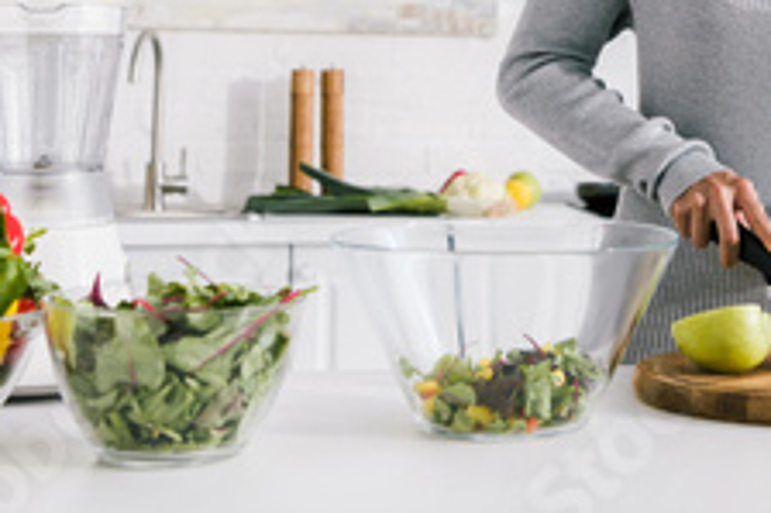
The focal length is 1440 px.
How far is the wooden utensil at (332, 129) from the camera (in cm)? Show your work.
Endpoints: (332, 67), (332, 176)
Actual size ~ 23.1 cm
Size in pixels = 176 - 67 = 109 px
Distance = focal length * actual size / size in pixels = 1440 * 23.1 / 109 = 305.2 cm
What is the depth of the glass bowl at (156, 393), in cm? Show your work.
Endpoints: (46, 335), (292, 338)
Actual size ~ 14.4 cm
Size in pixels = sqrt((292 - 46)**2 + (338 - 335)**2) = 246 px
Distance = focal length * actual size / size in pixels = 1440 * 14.4 / 246 = 84.3 cm
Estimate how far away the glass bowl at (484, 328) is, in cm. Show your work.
Endpoints: (333, 246), (677, 246)
Actual size ~ 22.3 cm
Size in pixels = 677 - 333 = 344 px
Distance = focal length * actual size / size in pixels = 1440 * 22.3 / 344 = 93.3 cm
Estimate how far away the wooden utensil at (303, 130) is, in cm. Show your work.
Endpoints: (303, 67), (301, 190)
Actual size ~ 25.9 cm
Size in pixels = sqrt((303 - 301)**2 + (190 - 67)**2) = 123 px
Distance = focal length * actual size / size in pixels = 1440 * 25.9 / 123 = 303.2 cm
